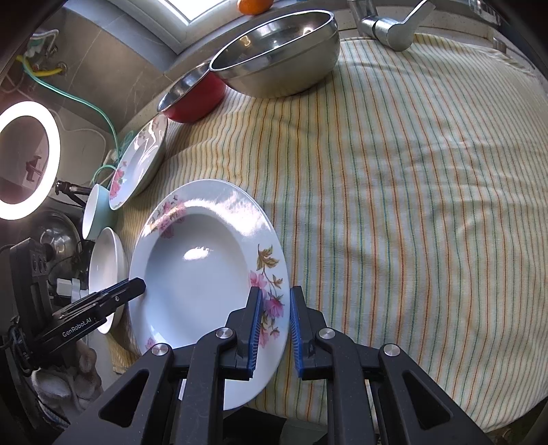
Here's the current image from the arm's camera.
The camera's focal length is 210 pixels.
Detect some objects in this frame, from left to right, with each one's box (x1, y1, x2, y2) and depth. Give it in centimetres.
1. white bowl: [88, 227, 128, 334]; 30.3 cm
2. red metal bowl: [157, 61, 226, 123]; 20.7 cm
3. stainless steel bowl: [157, 61, 210, 113]; 25.2 cm

